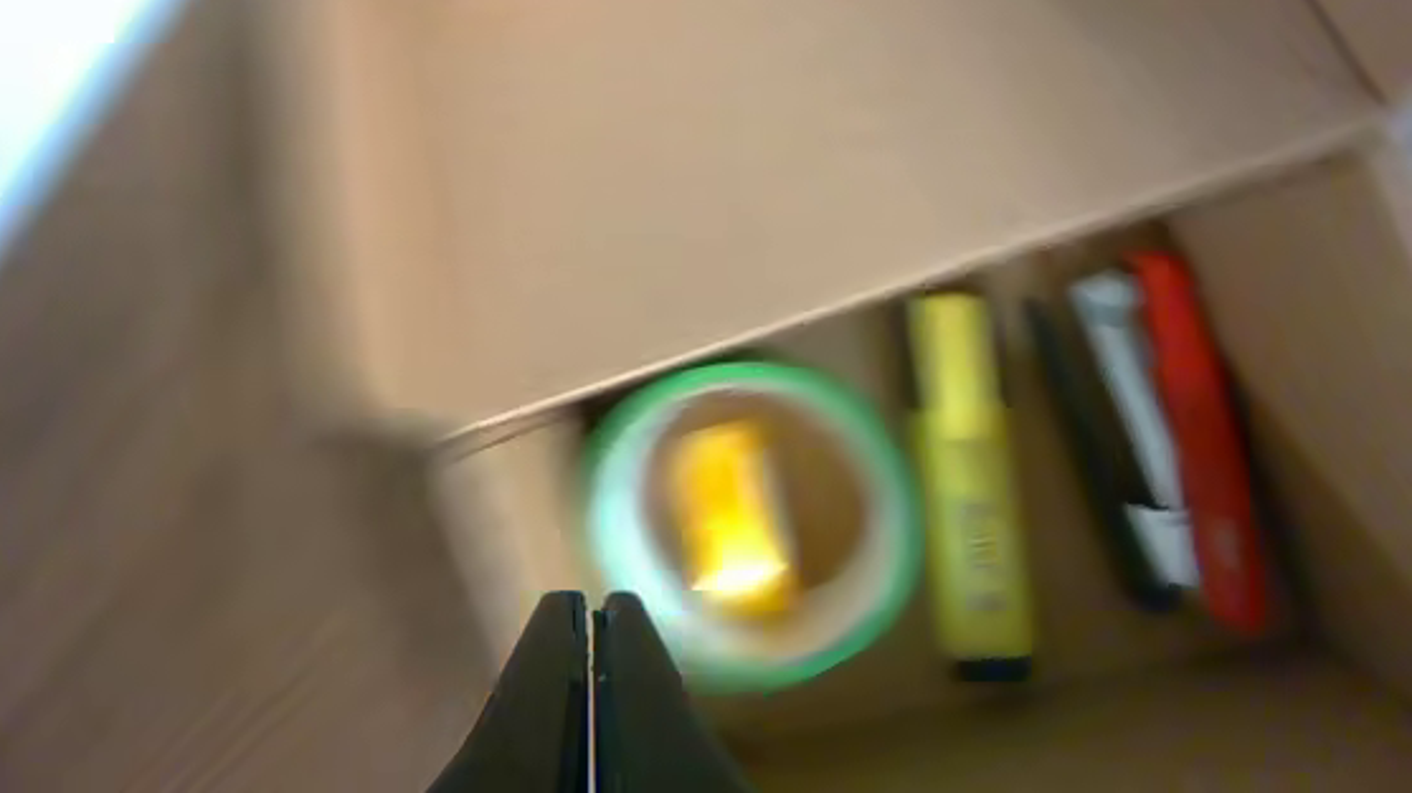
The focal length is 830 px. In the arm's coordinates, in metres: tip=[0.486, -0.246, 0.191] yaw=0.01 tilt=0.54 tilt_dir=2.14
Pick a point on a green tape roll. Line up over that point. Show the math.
Green tape roll: pixel (738, 654)
Going straight down, the gripper lands at: (771, 438)
Offset right in the image ≈ -0.007 m
Offset up in the image ≈ -0.063 m
Image right, in the arm's axes = (cos(yaw), sin(yaw)) = (cos(0.01), sin(0.01)) = (1.000, 0.010)
Image up, in the arm's axes = (-sin(yaw), cos(yaw)) = (-0.010, 1.000)
Move = offset right × image right + offset up × image up = -0.007 × (1.000, 0.010) + (-0.063) × (-0.010, 1.000) = (-0.006, -0.063) m
New position = tip + move = (0.486, -0.246) + (-0.006, -0.063) = (0.480, -0.309) m
Distance to move = √((-0.006)² + (-0.063)²) = 0.063 m
Lined up to begin with (within 0.02 m)? 0.063 ≥ 0.02, so no
